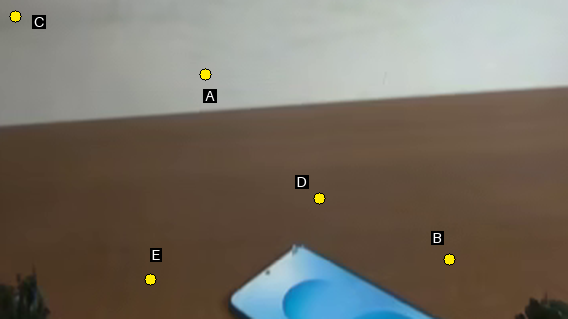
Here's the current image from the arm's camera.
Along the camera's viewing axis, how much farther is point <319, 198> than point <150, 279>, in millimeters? 77
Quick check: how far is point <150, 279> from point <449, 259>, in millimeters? 219
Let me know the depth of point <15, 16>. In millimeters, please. 577
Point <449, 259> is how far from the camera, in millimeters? 381
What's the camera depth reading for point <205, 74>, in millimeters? 618
